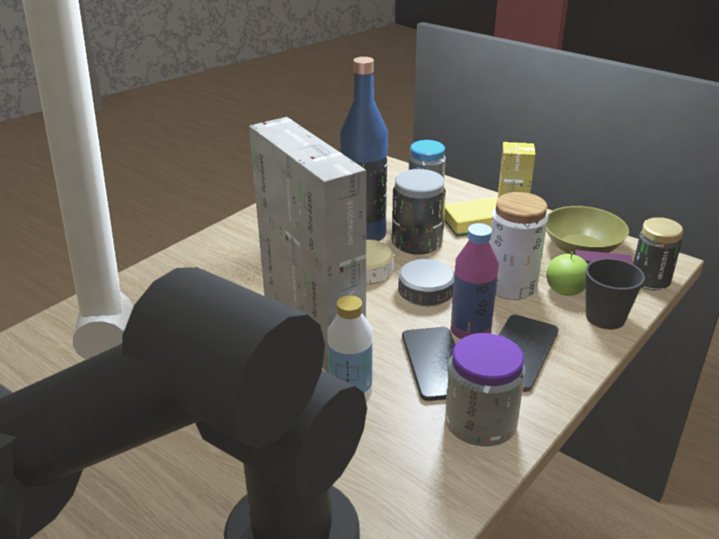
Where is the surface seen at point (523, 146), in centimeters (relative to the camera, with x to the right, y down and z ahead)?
(25.5, -19.1, 118.2)

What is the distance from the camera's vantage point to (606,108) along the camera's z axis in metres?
1.430

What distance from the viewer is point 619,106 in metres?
1.412

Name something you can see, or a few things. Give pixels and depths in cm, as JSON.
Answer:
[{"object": "bottle", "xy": [351, 345], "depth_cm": 89.8}, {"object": "box", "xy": [308, 221], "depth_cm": 90.6}, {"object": "cup", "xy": [610, 300], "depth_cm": 104.0}, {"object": "jar", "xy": [418, 211], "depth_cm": 119.6}]

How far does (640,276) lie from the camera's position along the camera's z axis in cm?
105.8

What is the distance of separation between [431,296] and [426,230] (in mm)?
147

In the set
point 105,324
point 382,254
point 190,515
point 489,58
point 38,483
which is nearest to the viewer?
point 38,483

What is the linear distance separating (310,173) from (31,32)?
315 mm

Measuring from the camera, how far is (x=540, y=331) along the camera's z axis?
1.060m

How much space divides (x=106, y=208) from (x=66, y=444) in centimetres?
32.4

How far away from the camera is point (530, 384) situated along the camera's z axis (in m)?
0.968

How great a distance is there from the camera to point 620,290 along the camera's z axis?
102.5 centimetres

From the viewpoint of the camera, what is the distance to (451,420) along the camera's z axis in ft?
2.922

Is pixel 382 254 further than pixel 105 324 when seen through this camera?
Yes

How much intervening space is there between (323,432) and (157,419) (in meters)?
0.138

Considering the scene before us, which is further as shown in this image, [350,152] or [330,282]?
[350,152]

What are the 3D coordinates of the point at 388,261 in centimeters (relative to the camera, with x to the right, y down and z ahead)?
(4.5, -1.2, 116.9)

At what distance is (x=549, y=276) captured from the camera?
113.0cm
